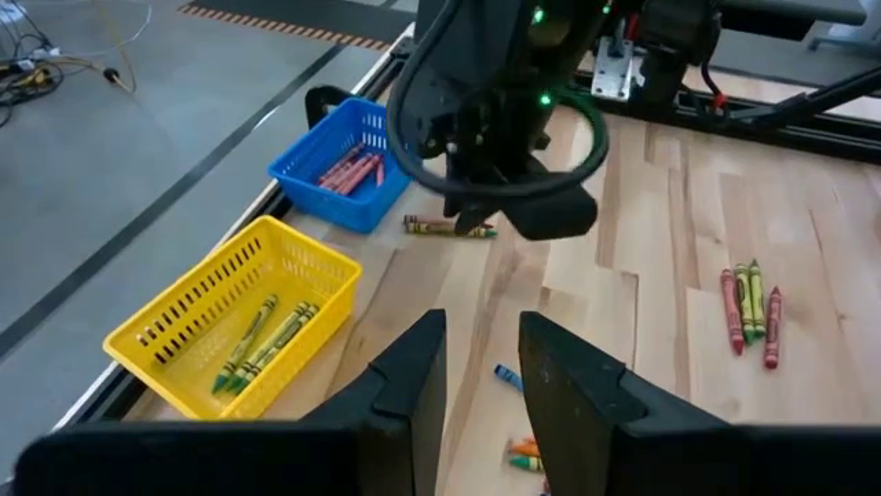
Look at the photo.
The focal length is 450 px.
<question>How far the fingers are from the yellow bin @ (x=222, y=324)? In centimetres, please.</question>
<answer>approx. 32.9 cm</answer>
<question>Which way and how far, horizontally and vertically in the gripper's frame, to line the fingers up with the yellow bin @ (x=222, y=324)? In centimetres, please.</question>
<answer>left by 19.7 cm, down by 12.8 cm</answer>
